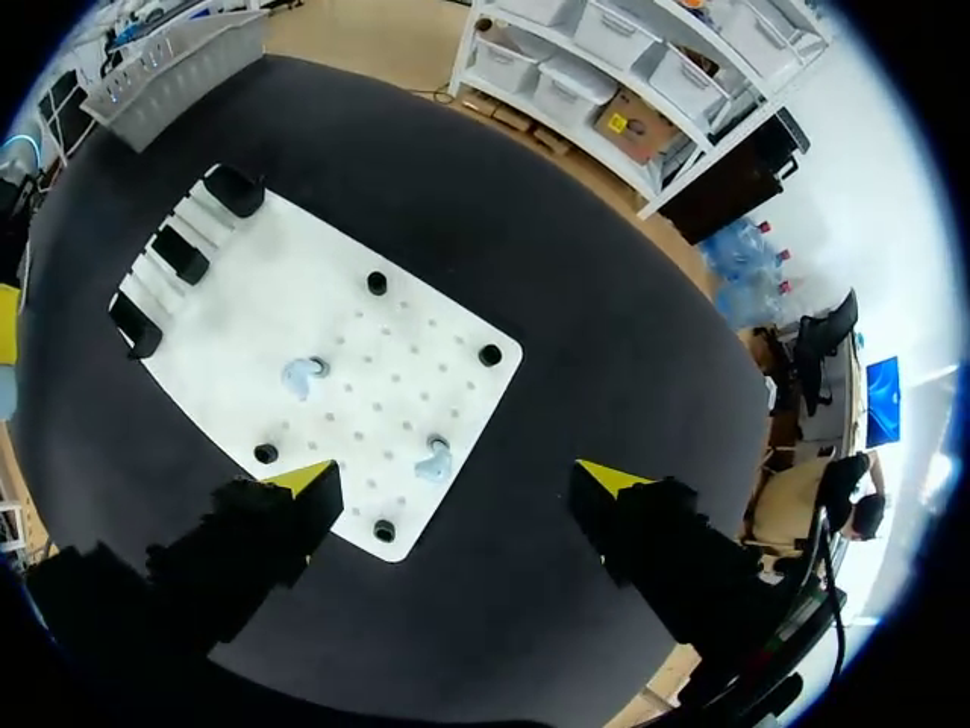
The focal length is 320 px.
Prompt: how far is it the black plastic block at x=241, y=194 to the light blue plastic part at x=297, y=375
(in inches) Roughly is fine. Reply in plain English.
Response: Straight-line distance, the black plastic block at x=241, y=194 to the light blue plastic part at x=297, y=375: 5 in.

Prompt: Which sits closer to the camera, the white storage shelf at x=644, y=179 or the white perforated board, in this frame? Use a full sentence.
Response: The white storage shelf at x=644, y=179 and the white perforated board differ in depth, and the closer of them is the white perforated board.

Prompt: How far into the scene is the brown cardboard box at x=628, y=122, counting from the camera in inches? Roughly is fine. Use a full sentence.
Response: As far as I can tell, the brown cardboard box at x=628, y=122 is 41 in from the camera.

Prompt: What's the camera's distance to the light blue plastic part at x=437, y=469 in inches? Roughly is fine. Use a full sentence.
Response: The distance between the lens and the light blue plastic part at x=437, y=469 is 6 in.

